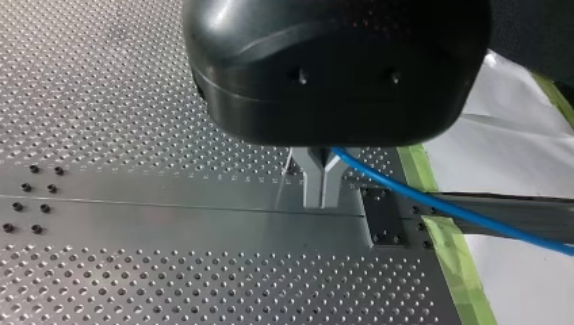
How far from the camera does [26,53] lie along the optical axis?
679 mm

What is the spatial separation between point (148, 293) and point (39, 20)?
577 millimetres

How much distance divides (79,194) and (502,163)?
2.241ft

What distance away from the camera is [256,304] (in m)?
0.478

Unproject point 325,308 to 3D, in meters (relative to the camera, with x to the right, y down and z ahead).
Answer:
(0.040, 0.158, 0.490)

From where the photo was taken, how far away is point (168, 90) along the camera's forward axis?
27.06 inches

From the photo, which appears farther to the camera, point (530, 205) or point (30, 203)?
point (530, 205)

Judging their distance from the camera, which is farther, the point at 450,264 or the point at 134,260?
the point at 450,264

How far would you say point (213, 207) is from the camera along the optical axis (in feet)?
1.811

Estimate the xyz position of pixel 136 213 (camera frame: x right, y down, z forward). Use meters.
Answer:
(-0.198, 0.048, 0.524)

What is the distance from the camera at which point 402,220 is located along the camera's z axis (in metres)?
0.601

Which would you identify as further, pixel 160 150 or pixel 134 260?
pixel 160 150

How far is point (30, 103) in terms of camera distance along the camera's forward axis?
0.609 m

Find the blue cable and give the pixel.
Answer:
(460, 214)

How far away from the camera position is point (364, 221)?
0.586 metres

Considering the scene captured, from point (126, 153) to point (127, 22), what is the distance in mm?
344

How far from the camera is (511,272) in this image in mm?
575

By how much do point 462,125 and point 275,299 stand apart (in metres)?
0.524
